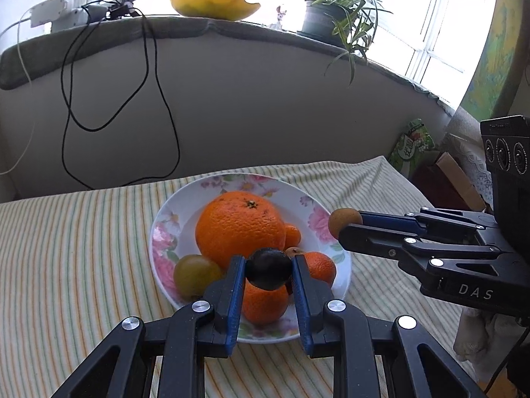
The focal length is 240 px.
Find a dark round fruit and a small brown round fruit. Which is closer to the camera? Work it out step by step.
Dark round fruit: at (268, 268), depth ≈ 11.1 cm
Small brown round fruit: at (343, 220), depth ≈ 15.9 cm
Depths: 11.1 < 15.9
Closer: dark round fruit
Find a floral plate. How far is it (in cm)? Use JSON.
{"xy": [313, 215], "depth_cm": 24.6}
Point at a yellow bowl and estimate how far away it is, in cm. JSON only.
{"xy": [213, 4], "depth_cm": 30.0}
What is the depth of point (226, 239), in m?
0.162
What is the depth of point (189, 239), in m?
0.201
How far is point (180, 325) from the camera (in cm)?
6.8
